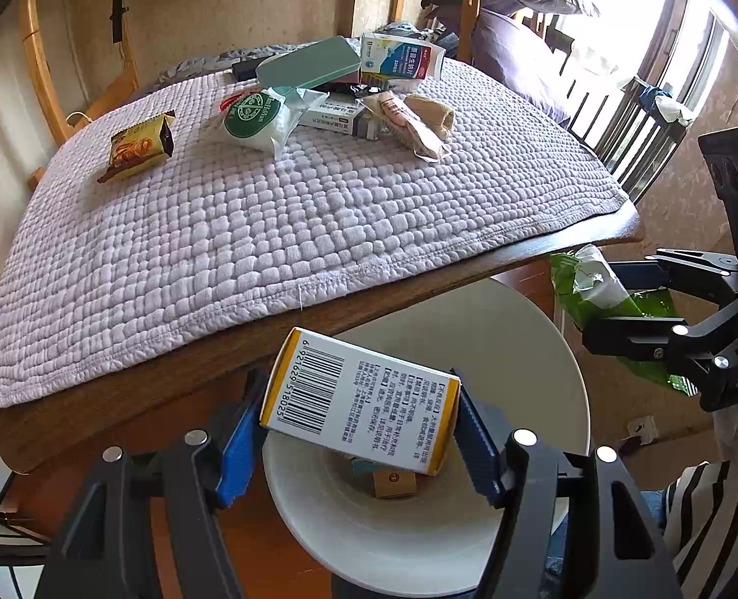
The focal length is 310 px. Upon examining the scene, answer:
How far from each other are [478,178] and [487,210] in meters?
0.039

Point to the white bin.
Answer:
(410,541)

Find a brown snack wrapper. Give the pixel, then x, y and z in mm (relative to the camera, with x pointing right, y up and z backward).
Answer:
(138,147), at (-181, 123, -168)

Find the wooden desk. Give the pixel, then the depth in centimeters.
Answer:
(460, 274), 18.4 centimeters

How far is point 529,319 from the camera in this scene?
10.09 inches

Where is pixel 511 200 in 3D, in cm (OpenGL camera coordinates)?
(11.3, 7.9, -21.5)

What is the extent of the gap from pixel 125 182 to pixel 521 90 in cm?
110.1

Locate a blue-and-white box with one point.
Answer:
[403,61]

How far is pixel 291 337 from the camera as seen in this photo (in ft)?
0.313

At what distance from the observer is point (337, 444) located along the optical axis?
3.28 inches

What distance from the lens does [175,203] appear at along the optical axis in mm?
173

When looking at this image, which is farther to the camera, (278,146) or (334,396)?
(278,146)

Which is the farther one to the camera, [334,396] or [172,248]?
[172,248]

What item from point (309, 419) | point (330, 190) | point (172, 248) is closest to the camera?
point (309, 419)

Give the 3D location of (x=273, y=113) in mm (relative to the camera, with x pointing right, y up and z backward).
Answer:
(-67, 133, -180)

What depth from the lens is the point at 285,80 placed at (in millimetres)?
201

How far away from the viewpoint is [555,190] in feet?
0.794

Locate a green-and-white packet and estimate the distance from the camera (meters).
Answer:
(257, 120), 0.182 meters

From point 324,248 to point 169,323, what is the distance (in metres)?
0.093

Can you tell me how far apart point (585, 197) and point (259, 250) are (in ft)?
1.027

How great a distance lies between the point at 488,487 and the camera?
6.5cm

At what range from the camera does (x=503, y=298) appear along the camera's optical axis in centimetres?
26.0

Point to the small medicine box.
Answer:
(361, 390)
